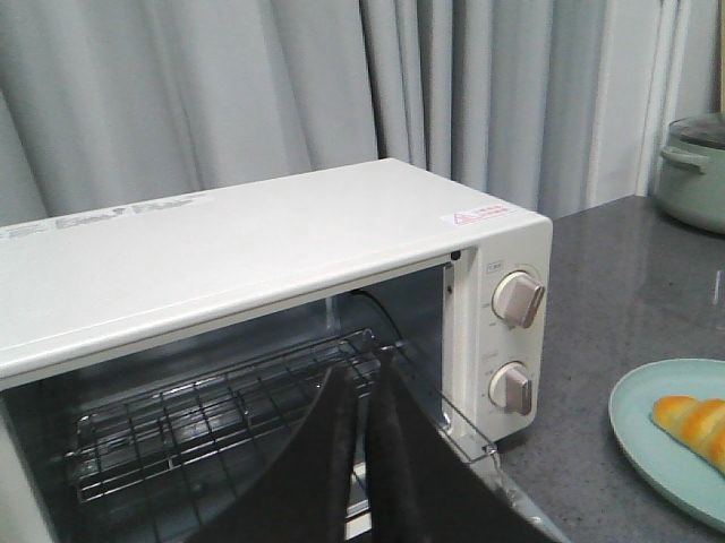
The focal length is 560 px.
What's the approach-axis offset to the oven seen at (x=175, y=330) from the fingertips? Tell me briefly.

That'd be 0.145 meters.

Compute the x-y correction (end-effector frame, no approach) needed to point the gripper at the plate seen at (x=683, y=477). Tell me briefly.

It needs 0.238 meters right and 0.230 meters down.

how far the bread seen at (x=693, y=421) from gripper fingers
Tell me briefly.

The fingertips are 0.422 meters from the bread seen at (x=693, y=421).

How far does the TCP still need to travel forward to reach the level of the plate seen at (x=683, y=477)? Tell me briefly.

Estimated 0.227 meters.

Which way should I jog the tool to line it up with the oven seen at (x=175, y=330), left or right? Tell me briefly.

Should be left.

